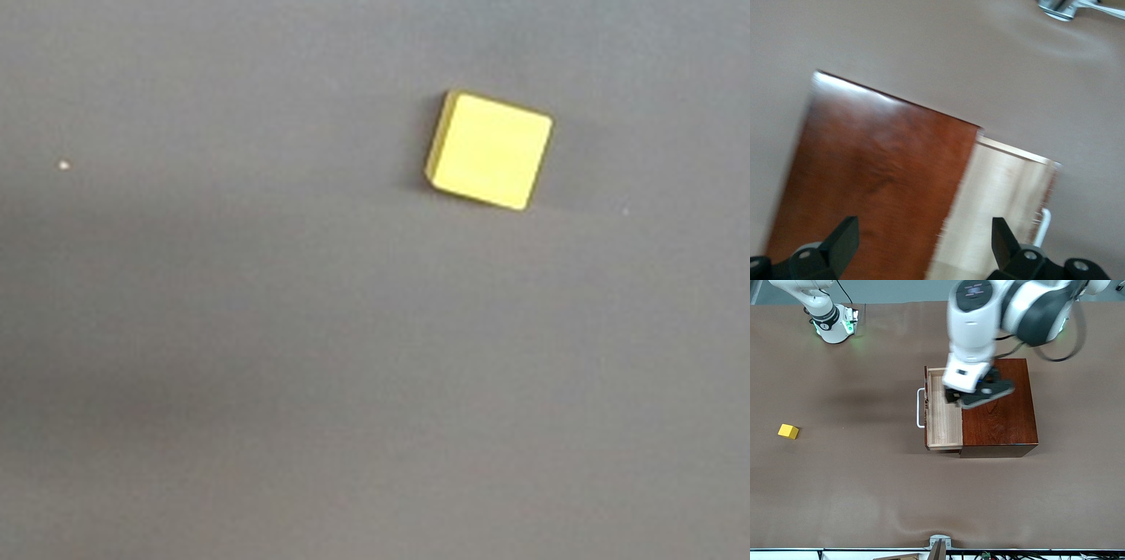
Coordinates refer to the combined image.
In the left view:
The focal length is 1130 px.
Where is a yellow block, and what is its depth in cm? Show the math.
Pixel: (487, 149)
Opposite edges: (431, 136), (541, 166)
Size in pixels = √((541 - 431)² + (166 - 136)²) = 114 px
Physical size ≈ 5.8 cm
Depth = focal length × physical size / size in pixels = 1130 × 5.8 / 114 = 57.5 cm
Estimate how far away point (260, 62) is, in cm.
61.1
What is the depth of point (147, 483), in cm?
67.0
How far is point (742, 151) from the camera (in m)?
0.619
